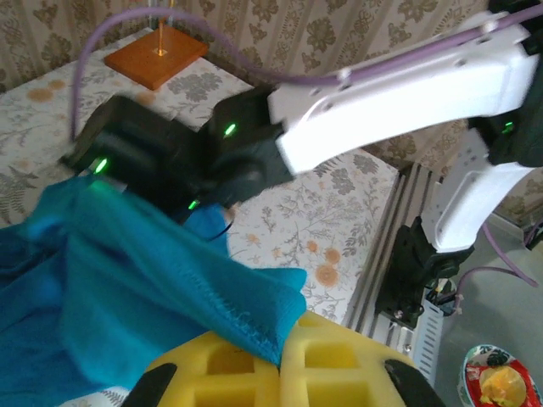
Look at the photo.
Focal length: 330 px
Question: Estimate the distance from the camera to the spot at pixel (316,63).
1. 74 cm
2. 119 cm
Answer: 1.

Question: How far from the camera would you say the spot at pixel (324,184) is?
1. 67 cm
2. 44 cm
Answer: 1.

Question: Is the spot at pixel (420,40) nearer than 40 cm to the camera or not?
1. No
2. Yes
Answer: 1.

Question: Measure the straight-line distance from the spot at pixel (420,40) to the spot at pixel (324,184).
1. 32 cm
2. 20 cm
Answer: 1.

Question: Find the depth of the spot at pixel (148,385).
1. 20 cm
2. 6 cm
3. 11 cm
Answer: 2.

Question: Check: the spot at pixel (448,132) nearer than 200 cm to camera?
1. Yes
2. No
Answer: 1.

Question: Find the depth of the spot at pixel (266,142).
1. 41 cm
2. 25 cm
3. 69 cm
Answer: 2.

